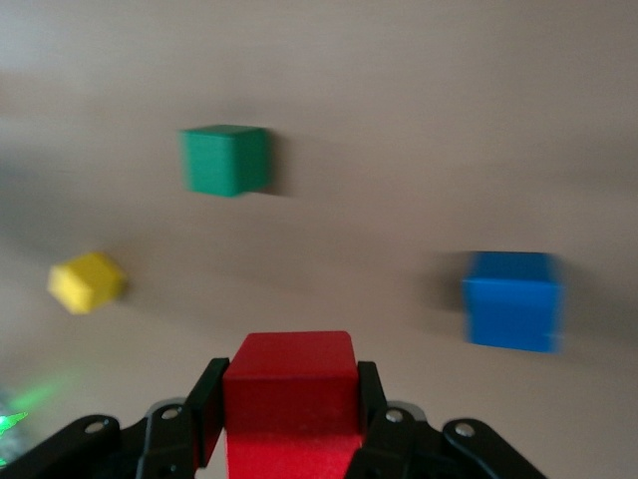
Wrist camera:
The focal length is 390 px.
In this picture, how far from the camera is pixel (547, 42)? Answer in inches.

About 8.8 in

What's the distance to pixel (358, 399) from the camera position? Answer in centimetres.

About 14.0 cm

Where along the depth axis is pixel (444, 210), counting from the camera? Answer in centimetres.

About 28.2 cm

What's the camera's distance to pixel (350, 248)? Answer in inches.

About 12.8 in

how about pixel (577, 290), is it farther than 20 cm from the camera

Yep

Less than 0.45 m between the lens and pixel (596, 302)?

Yep

